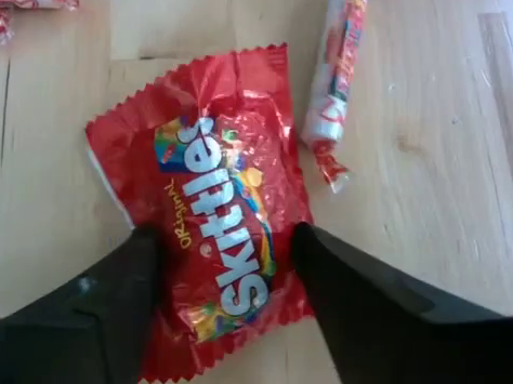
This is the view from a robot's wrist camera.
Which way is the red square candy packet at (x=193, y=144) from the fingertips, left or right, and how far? left by 1.3 cm
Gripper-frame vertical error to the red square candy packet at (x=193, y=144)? up by 3.5 cm
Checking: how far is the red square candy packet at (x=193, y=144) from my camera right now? 8.7 cm
